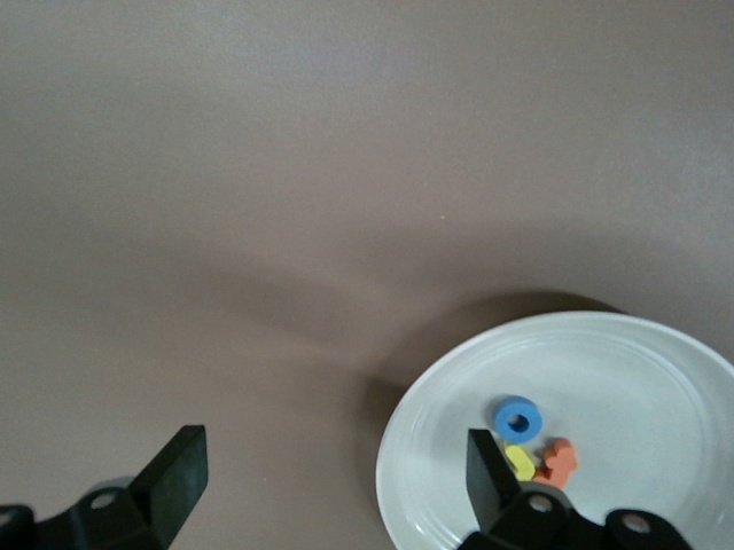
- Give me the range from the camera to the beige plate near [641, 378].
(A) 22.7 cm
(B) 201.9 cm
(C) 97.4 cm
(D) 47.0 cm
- (A)
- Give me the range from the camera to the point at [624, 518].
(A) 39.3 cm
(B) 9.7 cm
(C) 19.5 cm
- (B)
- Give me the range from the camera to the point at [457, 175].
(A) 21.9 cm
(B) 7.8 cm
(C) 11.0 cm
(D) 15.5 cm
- (A)
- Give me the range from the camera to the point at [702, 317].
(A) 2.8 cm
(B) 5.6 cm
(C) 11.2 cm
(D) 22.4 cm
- (D)
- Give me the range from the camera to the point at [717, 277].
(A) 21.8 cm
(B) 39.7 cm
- (A)
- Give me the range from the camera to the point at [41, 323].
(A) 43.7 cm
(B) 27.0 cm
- (B)
